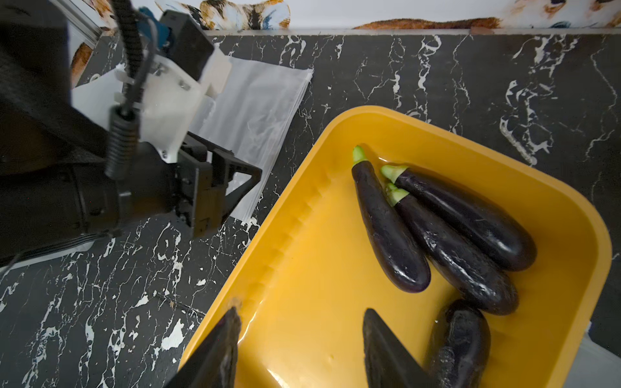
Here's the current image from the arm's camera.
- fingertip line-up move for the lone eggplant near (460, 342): 14.0 centimeters right, 10.6 centimeters down
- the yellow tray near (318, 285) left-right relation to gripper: Right
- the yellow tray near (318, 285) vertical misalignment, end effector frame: 12.1 centimeters down
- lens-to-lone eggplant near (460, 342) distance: 19.3 centimeters
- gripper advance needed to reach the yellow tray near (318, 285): 12.9 centimeters
